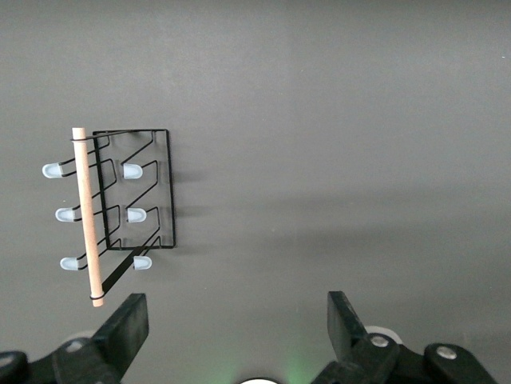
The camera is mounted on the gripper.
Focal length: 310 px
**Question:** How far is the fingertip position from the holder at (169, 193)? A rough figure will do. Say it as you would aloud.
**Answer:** Forty-five centimetres

